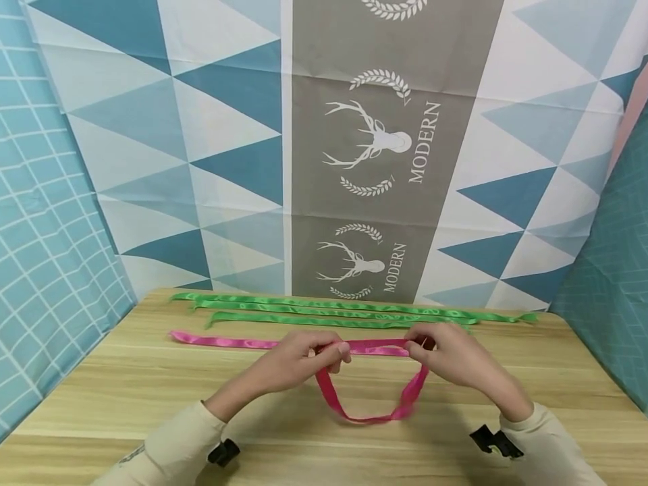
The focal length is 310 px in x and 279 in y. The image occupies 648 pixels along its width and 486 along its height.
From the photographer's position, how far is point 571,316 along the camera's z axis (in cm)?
68.1

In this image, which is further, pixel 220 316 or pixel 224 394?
pixel 220 316

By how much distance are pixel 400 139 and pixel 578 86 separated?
0.968 ft

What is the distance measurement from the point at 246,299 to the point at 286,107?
0.48 metres

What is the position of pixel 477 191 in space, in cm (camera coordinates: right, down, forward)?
(29.8, -11.1, 57.7)

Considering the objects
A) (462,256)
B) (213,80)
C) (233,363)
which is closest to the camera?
(213,80)

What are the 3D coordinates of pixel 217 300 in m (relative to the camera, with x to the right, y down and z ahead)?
(-0.238, 0.147, 0.747)

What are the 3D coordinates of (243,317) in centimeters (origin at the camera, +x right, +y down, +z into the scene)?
(-16.3, 17.2, 67.5)

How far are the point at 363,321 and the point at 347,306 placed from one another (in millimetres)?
64

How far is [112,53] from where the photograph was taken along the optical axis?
50.2 cm

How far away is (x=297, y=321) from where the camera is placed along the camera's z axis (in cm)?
69.8

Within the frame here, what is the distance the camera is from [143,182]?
2.073ft

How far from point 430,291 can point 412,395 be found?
0.999 feet

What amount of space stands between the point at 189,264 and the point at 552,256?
0.81 meters

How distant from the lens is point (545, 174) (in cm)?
54.4

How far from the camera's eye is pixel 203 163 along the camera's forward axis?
0.60m

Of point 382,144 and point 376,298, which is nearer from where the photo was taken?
point 382,144

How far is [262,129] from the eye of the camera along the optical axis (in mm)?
552

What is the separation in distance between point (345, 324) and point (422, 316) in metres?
0.18

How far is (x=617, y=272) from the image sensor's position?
54.2 centimetres

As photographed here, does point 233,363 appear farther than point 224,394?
Yes

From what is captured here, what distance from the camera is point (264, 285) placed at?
2.528 ft

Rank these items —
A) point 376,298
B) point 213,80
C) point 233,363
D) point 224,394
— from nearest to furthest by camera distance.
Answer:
point 224,394
point 213,80
point 233,363
point 376,298
